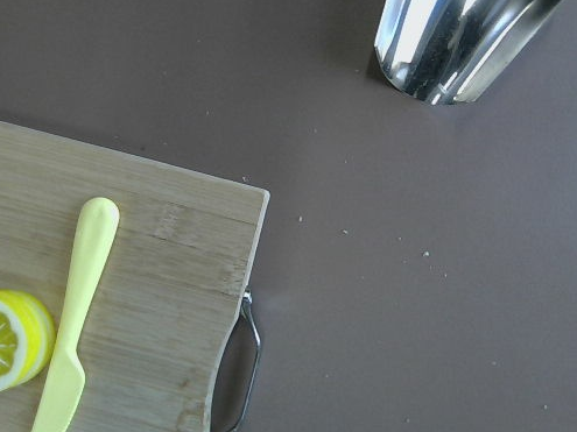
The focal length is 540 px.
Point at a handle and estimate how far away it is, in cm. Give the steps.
Location: (99, 213)
Opposite edges: (62, 347), (104, 198)
Size in pixels = √((104 − 62)² + (347 − 198)²) = 155 px
Physical size ≈ 9.2 cm
Distance from the camera = focal length × physical size / size in pixels = 540 × 9.2 / 155 = 32.1 cm
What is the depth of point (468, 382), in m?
0.34
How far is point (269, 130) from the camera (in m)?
0.33
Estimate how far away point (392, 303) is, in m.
0.34
